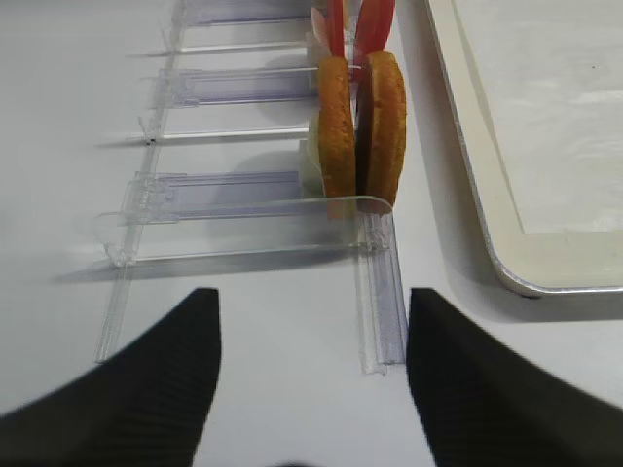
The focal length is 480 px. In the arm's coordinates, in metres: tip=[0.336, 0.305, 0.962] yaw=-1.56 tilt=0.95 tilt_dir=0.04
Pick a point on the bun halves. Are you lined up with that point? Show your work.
Bun halves: pixel (361, 122)
Going straight down, the gripper lands at: (322, 427)
Offset right in the picture: about 0.027 m
Offset up in the picture: about 0.155 m
Picture right, in the arm's axes = (cos(yaw), sin(yaw)) = (cos(-1.56), sin(-1.56)) = (0.011, -1.000)
Picture up, in the arm's axes = (-sin(yaw), cos(yaw)) = (1.000, 0.011)
Move = offset right * picture right + offset up * picture up = 0.027 * (0.011, -1.000) + 0.155 * (1.000, 0.011) = (0.155, -0.025) m
Goal = tip + move = (0.336, 0.305) + (0.155, -0.025) = (0.491, 0.280) m
Distance to move = sqrt(0.155^2 + (-0.025)^2) = 0.157 m
Lined up (within 0.02 m)? 0.157 >= 0.02, so no
